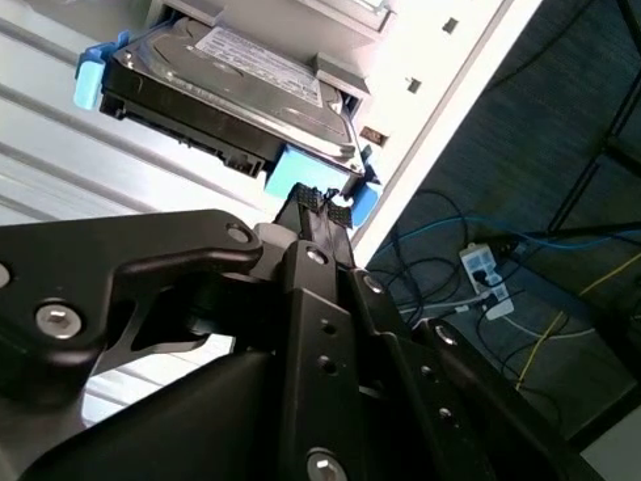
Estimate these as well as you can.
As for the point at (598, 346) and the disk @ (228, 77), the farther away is the point at (598, 346).
